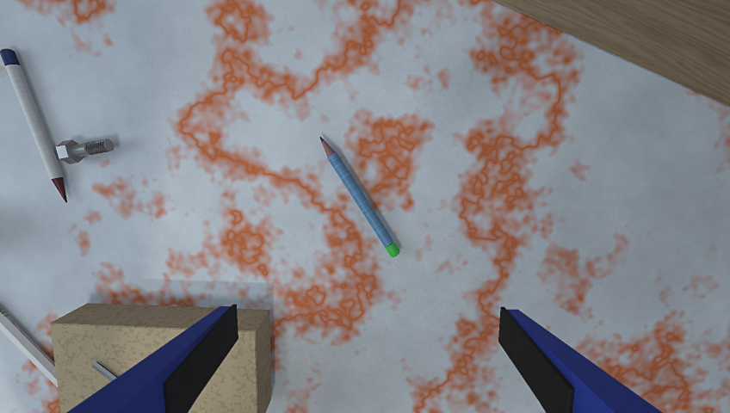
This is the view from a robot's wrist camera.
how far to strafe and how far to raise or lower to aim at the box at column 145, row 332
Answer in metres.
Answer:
left by 0.167, down by 0.081
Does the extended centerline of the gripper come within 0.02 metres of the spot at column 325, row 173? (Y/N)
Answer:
N
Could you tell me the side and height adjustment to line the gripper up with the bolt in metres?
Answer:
left by 0.218, up by 0.055
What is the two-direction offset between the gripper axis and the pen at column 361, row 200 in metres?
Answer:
left by 0.006, up by 0.016
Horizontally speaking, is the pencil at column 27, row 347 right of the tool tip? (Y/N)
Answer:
N
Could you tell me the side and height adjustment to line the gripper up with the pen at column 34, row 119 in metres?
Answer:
left by 0.258, up by 0.078
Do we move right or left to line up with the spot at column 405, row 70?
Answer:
right
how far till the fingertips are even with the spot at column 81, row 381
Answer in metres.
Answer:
0.143
